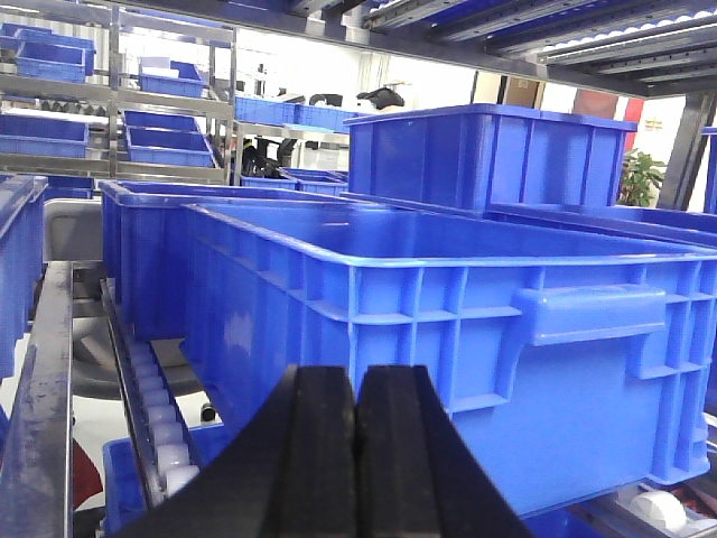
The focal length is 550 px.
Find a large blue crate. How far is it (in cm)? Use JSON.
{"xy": [484, 154], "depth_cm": 84.9}
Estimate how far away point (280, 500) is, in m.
0.074
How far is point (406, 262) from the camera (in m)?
0.271
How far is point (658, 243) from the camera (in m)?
0.464
